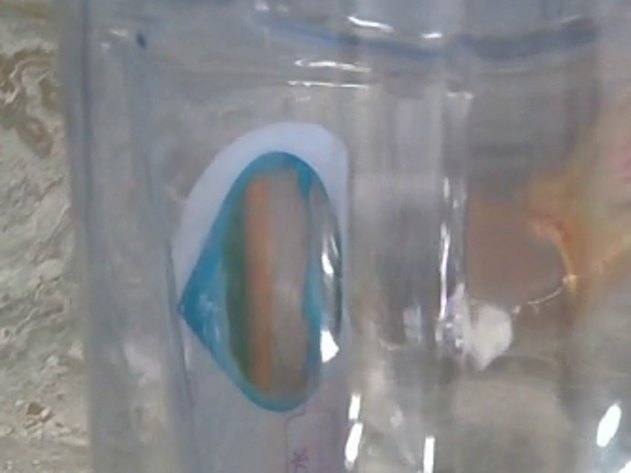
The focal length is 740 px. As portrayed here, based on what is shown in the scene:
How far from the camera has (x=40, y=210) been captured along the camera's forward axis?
31.4cm

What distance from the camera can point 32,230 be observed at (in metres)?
0.310

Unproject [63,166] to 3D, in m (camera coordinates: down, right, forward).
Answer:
(-0.028, -0.104, 0.324)

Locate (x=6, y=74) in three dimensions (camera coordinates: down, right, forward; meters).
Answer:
(-0.067, -0.128, 0.332)

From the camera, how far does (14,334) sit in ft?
0.967

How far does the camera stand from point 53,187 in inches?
12.57

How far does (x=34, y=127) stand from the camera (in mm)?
326

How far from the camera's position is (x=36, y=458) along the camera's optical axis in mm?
280

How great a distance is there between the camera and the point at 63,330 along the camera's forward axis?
0.980 ft

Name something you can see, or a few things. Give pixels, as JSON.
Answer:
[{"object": "bottle", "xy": [443, 328]}]

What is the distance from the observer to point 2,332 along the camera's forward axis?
0.294 meters
